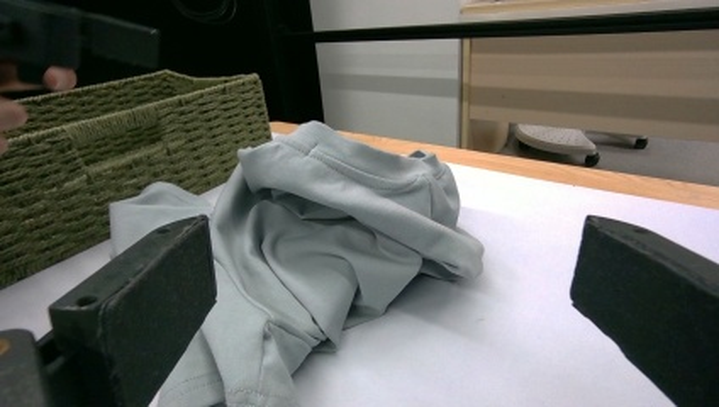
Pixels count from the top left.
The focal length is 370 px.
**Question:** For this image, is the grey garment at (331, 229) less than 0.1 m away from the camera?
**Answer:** no

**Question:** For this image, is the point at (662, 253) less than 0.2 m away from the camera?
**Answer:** yes

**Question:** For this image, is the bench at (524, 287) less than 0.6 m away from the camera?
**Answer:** yes

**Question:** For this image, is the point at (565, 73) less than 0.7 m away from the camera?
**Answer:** no

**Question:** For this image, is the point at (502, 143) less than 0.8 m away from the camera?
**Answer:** no

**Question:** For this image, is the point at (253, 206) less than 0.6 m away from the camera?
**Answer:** yes

